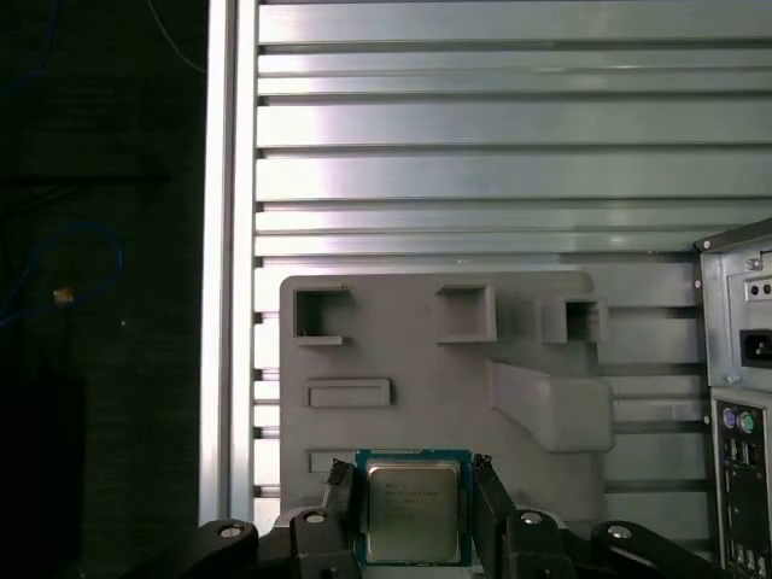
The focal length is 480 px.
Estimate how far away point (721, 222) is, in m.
0.34
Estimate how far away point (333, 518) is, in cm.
10.8
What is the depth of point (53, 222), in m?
1.21
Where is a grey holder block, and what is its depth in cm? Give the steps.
Location: (567, 413)
Edges: (543, 447), (554, 378)
Size in pixels = √((554 - 543)² + (447 - 378)²) = 70 px
True size ≈ 2.8 cm
Depth = focal length · true size / size in pixels = 480 · 2.8 / 70 = 19.2 cm
